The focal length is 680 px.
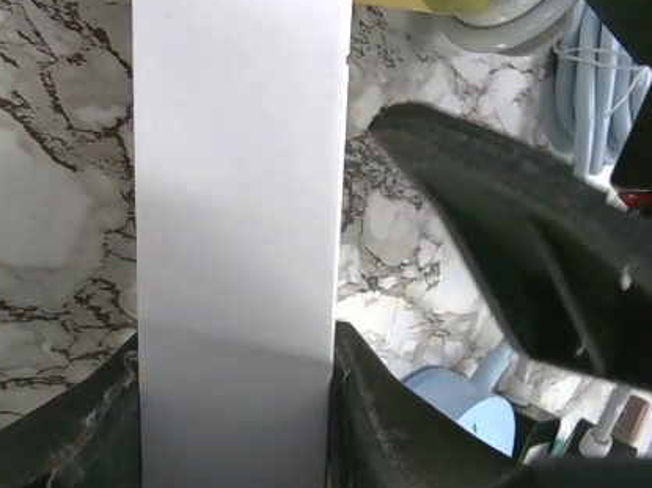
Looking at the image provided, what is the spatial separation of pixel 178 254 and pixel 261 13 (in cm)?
3.7

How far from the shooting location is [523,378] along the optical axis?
1.246 ft

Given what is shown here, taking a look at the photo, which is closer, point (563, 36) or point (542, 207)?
point (542, 207)

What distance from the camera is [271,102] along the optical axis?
96 millimetres

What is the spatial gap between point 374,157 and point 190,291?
0.125m

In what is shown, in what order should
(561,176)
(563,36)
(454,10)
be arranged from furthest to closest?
(563,36), (454,10), (561,176)

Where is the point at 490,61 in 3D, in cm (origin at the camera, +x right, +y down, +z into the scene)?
(6.0, -6.7, 25.5)

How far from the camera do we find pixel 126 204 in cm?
14.9

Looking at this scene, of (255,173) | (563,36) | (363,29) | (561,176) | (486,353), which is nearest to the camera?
(255,173)

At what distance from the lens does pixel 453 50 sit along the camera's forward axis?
0.764 feet

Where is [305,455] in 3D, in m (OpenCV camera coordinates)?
(-0.004, 0.034, 0.110)

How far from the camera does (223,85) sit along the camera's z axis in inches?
3.76

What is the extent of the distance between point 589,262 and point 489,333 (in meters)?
0.194

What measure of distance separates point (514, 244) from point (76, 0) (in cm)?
10.6

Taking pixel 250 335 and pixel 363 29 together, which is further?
pixel 363 29

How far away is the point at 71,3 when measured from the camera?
0.126 meters

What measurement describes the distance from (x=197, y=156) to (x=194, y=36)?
17mm

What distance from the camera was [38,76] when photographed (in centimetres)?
12.5

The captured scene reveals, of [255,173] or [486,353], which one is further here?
[486,353]

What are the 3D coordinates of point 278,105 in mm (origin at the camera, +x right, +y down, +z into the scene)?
(-7, -20, 97)

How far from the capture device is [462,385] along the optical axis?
296 mm

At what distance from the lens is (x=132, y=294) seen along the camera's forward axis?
15.8 cm
